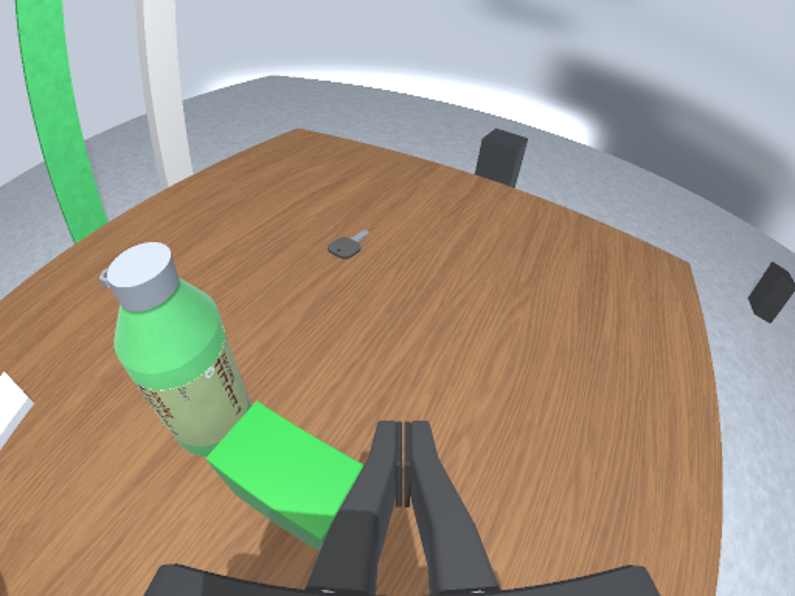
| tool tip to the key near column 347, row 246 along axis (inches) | 8.6 |
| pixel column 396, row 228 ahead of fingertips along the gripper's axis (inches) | 10.3 |
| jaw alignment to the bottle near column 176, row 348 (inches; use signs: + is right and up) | [-3.8, +1.8] |
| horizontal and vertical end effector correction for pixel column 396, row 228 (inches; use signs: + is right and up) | [-0.3, +2.7] |
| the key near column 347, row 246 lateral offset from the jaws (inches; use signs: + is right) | -2.1 |
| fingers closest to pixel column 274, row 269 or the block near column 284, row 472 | block near column 284, row 472 |
